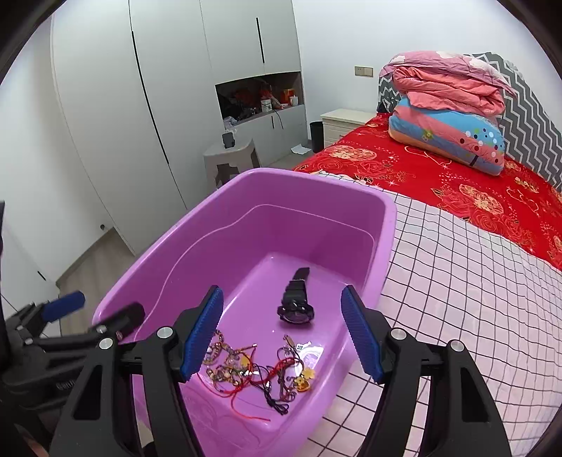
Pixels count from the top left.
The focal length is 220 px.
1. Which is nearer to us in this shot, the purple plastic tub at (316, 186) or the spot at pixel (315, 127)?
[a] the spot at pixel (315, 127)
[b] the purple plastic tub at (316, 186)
[b]
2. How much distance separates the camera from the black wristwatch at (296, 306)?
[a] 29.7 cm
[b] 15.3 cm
[a]
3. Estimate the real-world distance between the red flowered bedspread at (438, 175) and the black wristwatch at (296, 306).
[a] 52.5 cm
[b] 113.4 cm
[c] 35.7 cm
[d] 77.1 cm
[d]
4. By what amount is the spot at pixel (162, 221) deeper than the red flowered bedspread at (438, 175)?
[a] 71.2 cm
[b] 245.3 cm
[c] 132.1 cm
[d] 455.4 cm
[a]
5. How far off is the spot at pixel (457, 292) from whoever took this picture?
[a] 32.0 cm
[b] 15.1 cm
[a]
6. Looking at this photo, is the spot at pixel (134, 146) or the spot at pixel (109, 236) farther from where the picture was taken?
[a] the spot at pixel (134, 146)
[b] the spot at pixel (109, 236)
[b]
